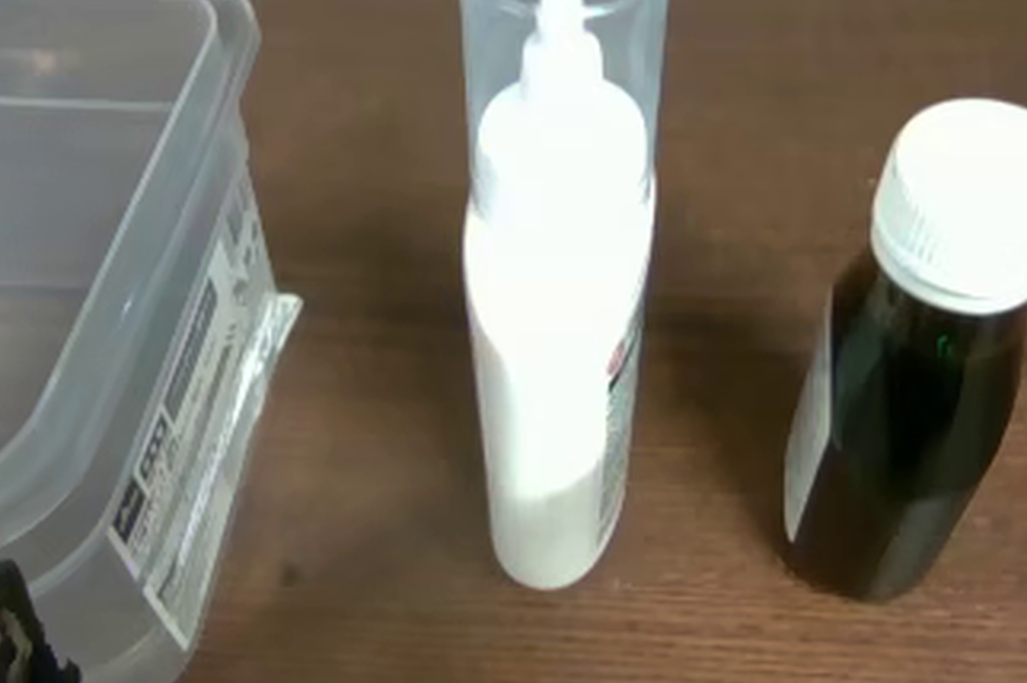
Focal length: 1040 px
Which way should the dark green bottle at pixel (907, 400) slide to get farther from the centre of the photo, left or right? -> right
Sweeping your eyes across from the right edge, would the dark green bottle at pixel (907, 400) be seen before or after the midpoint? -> before
